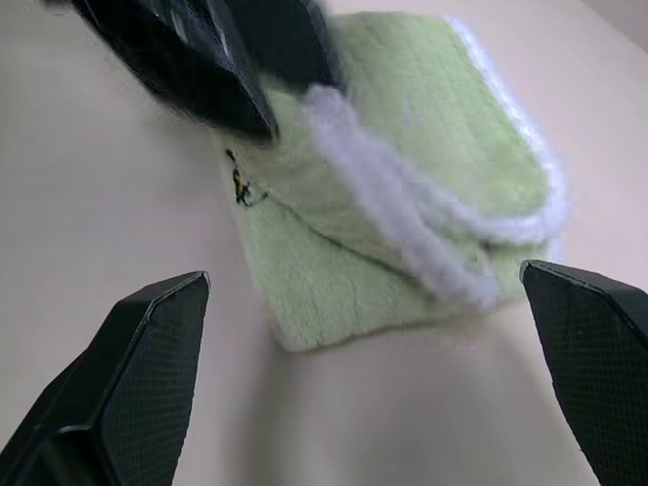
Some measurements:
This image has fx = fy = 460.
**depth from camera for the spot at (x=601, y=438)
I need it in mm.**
73 millimeters

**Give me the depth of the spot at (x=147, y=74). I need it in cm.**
10.1 centimeters

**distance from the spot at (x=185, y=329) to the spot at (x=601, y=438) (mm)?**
73 millimeters

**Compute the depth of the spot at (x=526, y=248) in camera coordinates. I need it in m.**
0.152 meters

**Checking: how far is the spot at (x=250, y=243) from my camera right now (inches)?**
5.8 inches

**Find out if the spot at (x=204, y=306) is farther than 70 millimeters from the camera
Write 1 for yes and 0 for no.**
1

